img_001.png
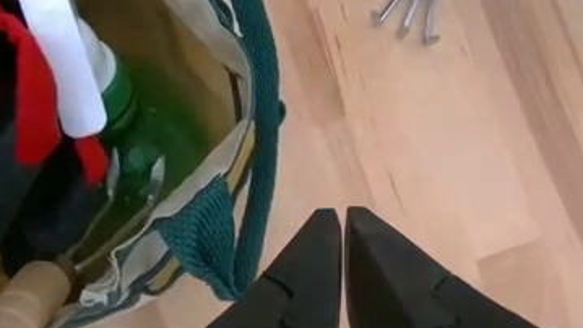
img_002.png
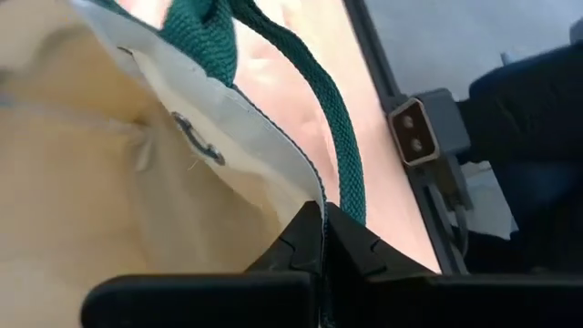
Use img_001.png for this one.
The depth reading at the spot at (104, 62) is 179 millimetres.
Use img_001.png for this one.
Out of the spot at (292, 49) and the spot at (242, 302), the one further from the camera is the spot at (292, 49).
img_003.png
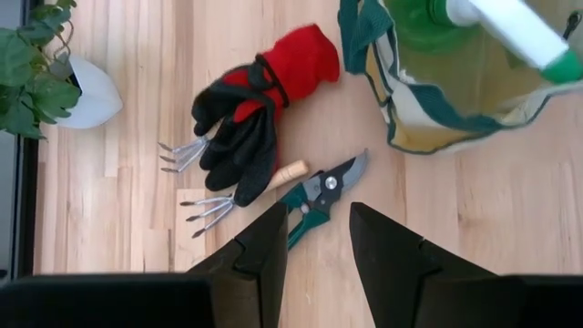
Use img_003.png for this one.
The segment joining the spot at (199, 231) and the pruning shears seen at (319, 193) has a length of 157 millimetres.
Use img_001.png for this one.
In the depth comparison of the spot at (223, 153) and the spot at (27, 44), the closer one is the spot at (27, 44).
